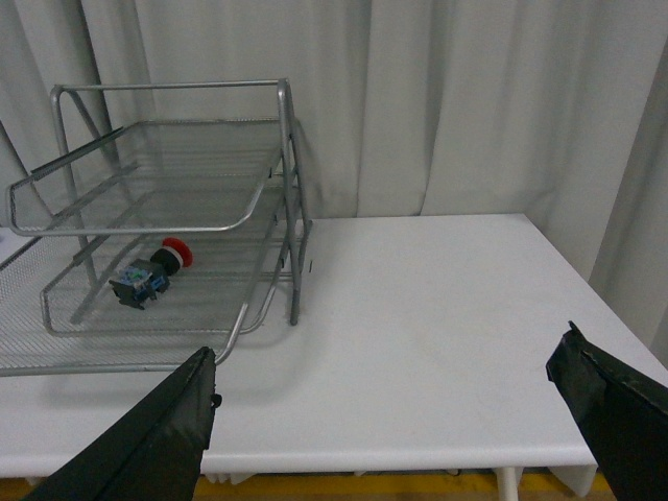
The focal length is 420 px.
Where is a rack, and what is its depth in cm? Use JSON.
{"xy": [161, 169], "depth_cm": 66.3}
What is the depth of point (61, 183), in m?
0.49
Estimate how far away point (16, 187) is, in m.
0.44
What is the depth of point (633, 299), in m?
0.69
